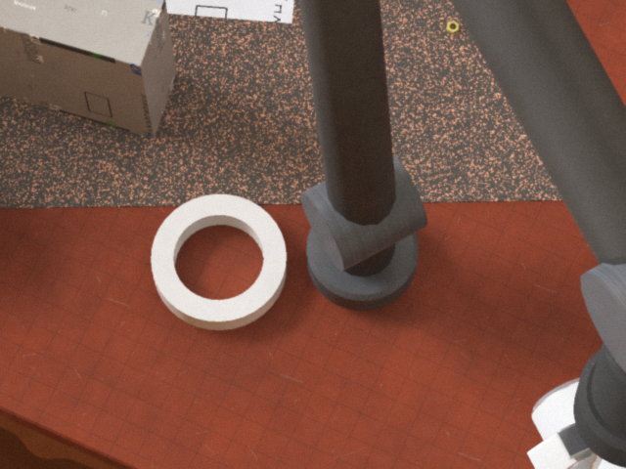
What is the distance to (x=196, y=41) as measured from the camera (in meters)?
2.07

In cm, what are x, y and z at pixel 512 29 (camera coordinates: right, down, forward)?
(10.6, -10.9, 126.1)

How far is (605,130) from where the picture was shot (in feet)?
4.15

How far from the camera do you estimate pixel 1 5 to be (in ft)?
6.29

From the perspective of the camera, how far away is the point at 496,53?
1270mm

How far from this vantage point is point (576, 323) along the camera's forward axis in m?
1.98

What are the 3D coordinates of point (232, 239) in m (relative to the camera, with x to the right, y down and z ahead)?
(-0.069, 0.005, 2.010)

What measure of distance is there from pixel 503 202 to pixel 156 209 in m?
0.29

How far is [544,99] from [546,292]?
0.74m

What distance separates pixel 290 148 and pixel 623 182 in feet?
2.61

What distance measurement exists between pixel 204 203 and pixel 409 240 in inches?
6.91

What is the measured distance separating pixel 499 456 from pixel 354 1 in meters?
0.52

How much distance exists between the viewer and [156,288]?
199.0cm

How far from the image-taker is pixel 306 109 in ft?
6.72

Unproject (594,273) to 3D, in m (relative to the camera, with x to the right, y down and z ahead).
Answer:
(0.152, 0.021, 1.278)

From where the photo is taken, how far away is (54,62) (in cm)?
194.7

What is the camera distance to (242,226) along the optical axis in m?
2.00

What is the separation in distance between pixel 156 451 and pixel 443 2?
47.4 centimetres
